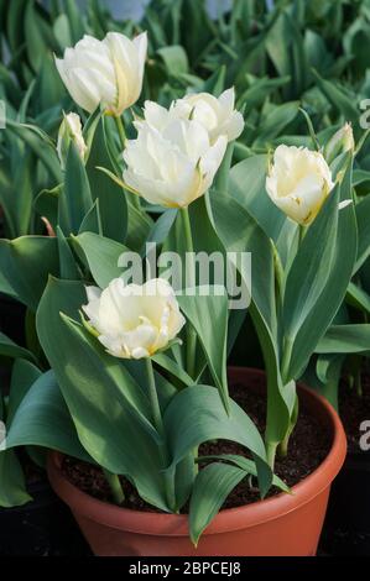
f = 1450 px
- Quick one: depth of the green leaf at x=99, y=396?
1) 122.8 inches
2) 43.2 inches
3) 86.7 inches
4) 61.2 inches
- 2)
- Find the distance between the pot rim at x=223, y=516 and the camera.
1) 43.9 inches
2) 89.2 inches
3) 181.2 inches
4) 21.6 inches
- 1)
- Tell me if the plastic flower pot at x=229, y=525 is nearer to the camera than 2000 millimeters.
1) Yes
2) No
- 1)
